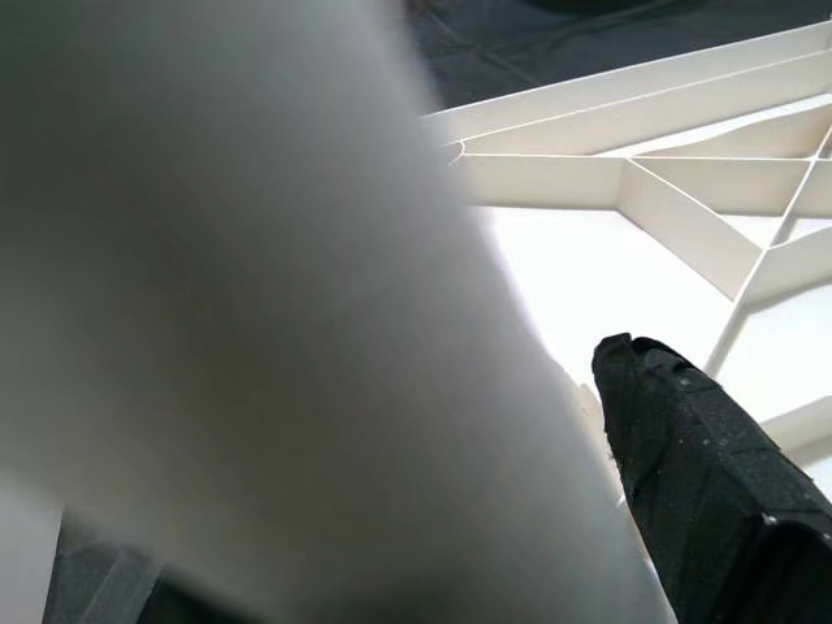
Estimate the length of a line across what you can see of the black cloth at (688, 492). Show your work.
Physical size: about 2.2 cm
Opposite edges: (633, 516), (781, 453)
Apparent size = sqrt((781 - 633)^2 + (516 - 453)^2) = 161 px
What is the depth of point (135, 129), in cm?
6.1
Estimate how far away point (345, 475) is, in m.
0.055
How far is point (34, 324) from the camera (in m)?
0.060
